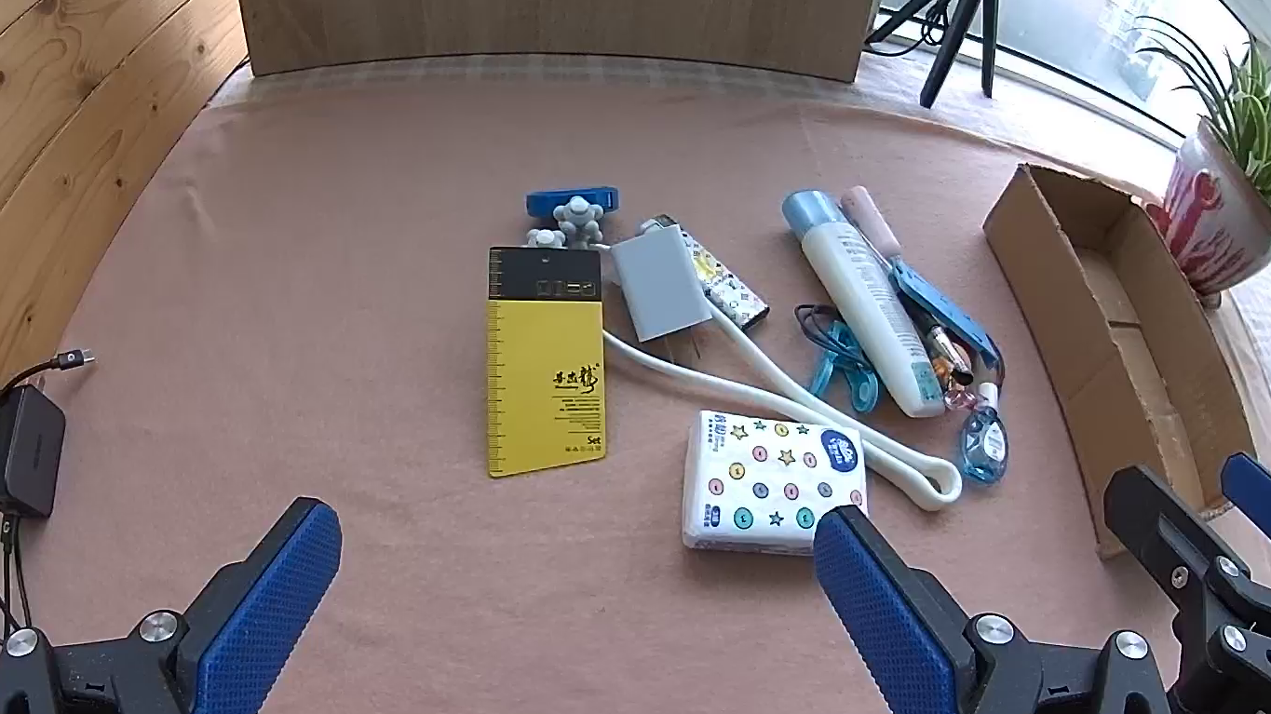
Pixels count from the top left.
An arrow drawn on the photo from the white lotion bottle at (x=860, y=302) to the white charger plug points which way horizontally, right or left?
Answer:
left
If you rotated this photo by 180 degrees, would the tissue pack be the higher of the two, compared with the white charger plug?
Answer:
yes
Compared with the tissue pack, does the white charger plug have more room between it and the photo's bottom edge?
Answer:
yes
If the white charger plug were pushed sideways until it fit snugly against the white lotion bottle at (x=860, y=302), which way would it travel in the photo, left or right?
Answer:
right
